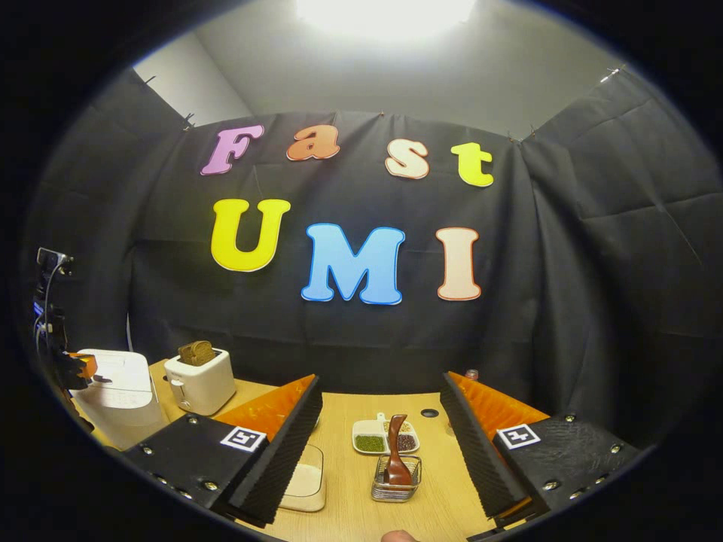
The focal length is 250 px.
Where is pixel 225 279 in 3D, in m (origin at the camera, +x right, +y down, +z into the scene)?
(-0.540, 0.036, 0.850)

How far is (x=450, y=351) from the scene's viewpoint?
2.639 feet

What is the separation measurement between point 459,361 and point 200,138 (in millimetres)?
1783

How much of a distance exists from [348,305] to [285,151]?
2.694 feet

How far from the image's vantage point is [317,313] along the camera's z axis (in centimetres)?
83.4

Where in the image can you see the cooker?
[120, 391]

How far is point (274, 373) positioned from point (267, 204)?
29.32 inches

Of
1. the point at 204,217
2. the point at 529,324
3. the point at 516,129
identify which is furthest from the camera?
the point at 516,129

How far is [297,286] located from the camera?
85.1 cm

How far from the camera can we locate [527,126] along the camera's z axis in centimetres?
138.0

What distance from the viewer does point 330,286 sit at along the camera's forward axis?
0.86 m

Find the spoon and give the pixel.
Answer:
(396, 451)

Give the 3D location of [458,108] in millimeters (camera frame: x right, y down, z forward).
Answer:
(785, -1582, 1488)

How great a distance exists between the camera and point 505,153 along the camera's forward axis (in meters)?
0.99

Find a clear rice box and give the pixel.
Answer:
(305, 480)

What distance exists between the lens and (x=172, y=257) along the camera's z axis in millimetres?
835

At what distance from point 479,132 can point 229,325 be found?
165.6 cm

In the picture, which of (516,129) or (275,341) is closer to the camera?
(275,341)

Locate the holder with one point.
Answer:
(396, 488)

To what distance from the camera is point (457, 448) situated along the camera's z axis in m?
0.39

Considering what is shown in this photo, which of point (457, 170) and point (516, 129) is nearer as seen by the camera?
point (457, 170)
